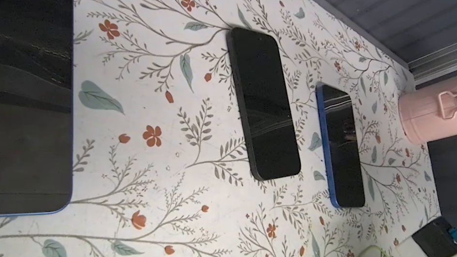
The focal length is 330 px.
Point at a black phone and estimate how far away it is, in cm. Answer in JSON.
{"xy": [274, 158], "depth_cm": 32.7}
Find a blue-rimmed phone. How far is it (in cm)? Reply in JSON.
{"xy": [335, 104], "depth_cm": 42.4}
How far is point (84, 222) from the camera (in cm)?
20.5
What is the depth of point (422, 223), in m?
0.55
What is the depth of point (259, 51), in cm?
34.3
